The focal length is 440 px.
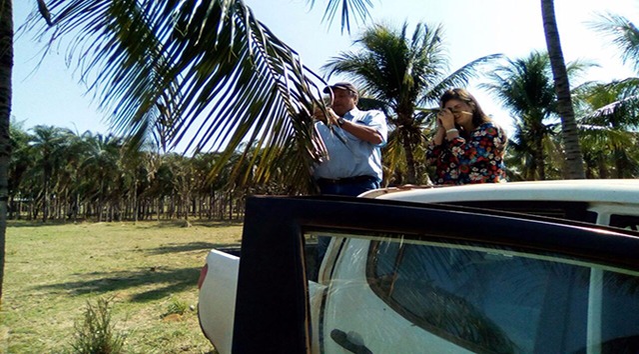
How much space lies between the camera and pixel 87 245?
1733 cm

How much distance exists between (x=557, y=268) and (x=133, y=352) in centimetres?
439

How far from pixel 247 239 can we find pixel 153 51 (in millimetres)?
1749

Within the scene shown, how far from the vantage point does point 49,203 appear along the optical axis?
4919 cm

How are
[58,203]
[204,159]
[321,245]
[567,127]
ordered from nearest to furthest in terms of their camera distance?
[321,245] → [204,159] → [567,127] → [58,203]

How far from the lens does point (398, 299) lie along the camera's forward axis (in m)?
1.33

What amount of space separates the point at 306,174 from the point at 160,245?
16189 mm

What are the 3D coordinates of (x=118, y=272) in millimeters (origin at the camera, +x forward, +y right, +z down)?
(10102, -4617, 2188)

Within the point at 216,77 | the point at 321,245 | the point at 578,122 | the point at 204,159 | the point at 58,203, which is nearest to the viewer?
the point at 321,245

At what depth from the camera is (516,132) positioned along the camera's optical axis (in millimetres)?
24266

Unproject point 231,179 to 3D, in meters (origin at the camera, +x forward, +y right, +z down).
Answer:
(2.59, -0.52, 0.01)

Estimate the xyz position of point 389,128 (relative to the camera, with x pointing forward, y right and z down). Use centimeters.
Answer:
(1493, 239, -164)

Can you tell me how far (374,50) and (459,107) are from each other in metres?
11.2

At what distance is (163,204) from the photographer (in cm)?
6028

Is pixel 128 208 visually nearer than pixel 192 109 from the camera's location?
No

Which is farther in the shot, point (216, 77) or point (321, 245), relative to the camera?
point (216, 77)

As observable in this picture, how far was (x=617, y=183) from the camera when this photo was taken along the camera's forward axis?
155 cm

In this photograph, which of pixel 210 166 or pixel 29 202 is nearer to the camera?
pixel 210 166

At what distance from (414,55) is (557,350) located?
1346 centimetres

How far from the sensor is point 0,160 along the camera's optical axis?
9.99 ft

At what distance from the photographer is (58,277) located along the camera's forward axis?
9.45 meters

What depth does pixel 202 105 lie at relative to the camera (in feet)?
7.65

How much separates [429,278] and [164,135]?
6.05 feet
